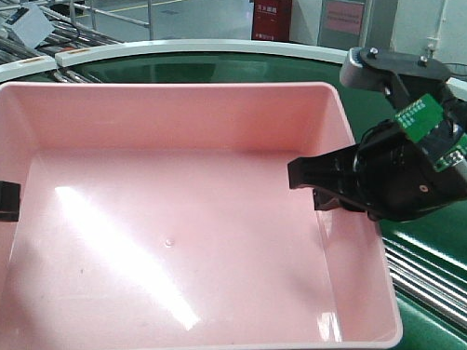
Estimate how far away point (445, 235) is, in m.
0.81
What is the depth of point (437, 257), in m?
0.76
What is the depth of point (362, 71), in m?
0.34
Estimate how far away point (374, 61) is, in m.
0.34
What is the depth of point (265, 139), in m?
0.50
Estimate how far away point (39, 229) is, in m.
0.45
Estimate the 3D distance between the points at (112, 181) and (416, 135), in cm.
30.7
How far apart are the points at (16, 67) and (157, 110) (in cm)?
123.4
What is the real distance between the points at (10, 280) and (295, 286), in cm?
26.0
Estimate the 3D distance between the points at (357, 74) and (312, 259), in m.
0.19
